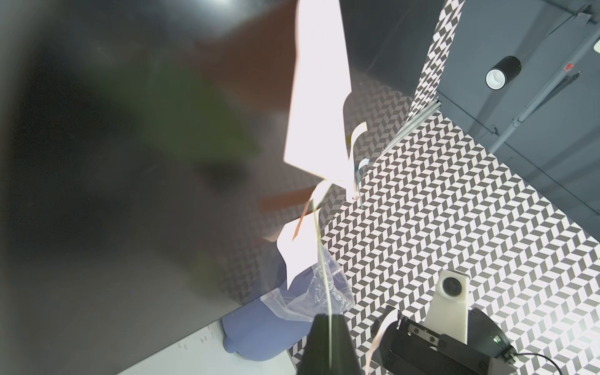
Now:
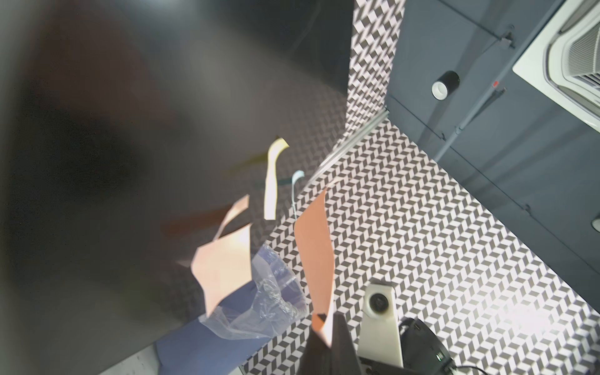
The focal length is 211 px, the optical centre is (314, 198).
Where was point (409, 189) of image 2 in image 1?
[462, 185]
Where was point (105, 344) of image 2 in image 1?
[216, 298]
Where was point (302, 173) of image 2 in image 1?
[367, 162]
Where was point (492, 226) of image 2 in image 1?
[566, 229]
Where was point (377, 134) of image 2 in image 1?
[426, 127]
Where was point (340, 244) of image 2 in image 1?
[385, 240]
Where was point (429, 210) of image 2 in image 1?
[486, 208]
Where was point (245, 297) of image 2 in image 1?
[301, 282]
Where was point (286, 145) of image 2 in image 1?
[365, 129]
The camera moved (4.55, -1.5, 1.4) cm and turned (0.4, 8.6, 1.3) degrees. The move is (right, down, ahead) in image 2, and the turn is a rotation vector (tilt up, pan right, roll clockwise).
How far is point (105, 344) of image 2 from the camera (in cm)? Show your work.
Match in image 1: (216, 298)
Lens distortion: small, but non-square pixels can throw off triangulation
Estimated depth ≈ 15.7 cm
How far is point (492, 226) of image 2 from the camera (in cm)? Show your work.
Match in image 1: (566, 229)
Lens distortion: small
With the camera's turn undone = (566, 229) rotated by (-0.4, -8.6, -1.3) degrees = (501, 221)
Disparity in x = 501 − 492 = 9 px, too small to triangulate
Estimated depth ≈ 70.9 cm
